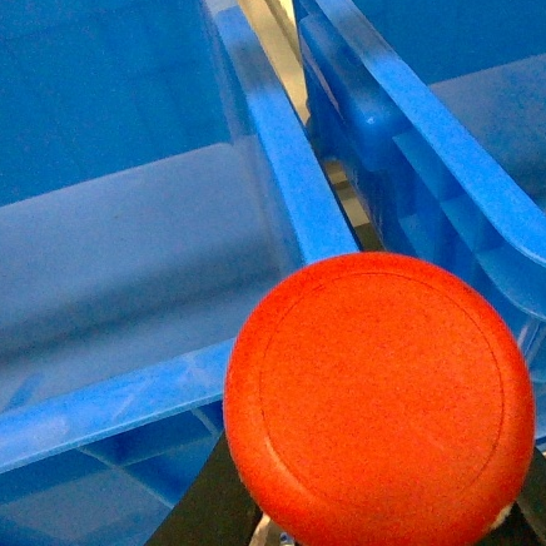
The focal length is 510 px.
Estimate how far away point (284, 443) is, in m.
0.059
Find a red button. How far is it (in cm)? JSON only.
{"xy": [382, 402], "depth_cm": 6.0}
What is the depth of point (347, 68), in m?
0.224
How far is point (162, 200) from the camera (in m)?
0.405
